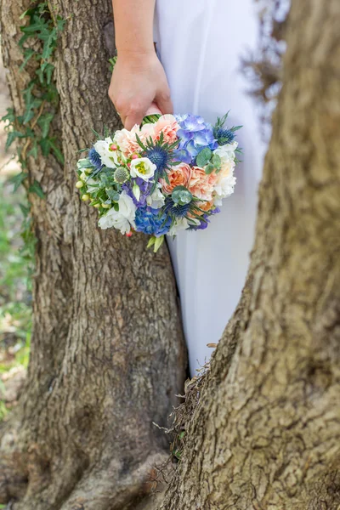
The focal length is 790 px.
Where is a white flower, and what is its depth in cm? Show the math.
Location: (120, 215)
Edge pixels: (104, 229), (133, 201)
Span in pixels = √((133 - 104)² + (229 - 201)²) = 40 px
Physical span ≈ 6.0 cm
Distance = focal length × physical span / span in pixels = 790 × 6.0 / 40 = 118.5 cm
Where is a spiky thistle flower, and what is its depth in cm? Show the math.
Location: (159, 155)
Edge pixels: (150, 137), (167, 181)
Span in pixels = √((167 - 150)² + (181 - 137)²) = 47 px
Physical span ≈ 6.9 cm
Distance = focal length × physical span / span in pixels = 790 × 6.9 / 47 = 116.0 cm
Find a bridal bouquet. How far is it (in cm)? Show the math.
Location: (159, 175)
Edge pixels: (82, 197), (237, 150)
Span in pixels = √((237 - 82)² + (197 - 150)²) = 162 px
Physical span ≈ 24.0 cm
Distance = focal length × physical span / span in pixels = 790 × 24.0 / 162 = 117.0 cm
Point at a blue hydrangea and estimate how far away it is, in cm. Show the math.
Location: (194, 137)
Edge pixels: (189, 163), (197, 116)
Span in pixels = √((197 - 189)² + (163 - 116)²) = 48 px
Physical span ≈ 7.1 cm
Distance = focal length × physical span / span in pixels = 790 × 7.1 / 48 = 116.9 cm
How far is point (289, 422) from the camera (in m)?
0.977
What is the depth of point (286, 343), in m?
0.922
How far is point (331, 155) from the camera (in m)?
0.788
